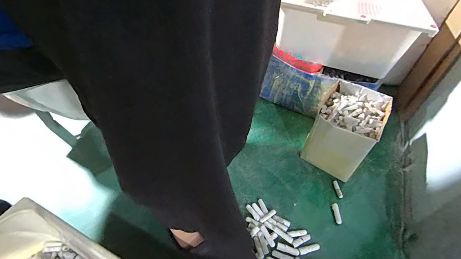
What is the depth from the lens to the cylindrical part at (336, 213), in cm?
40.2
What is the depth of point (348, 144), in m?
0.40
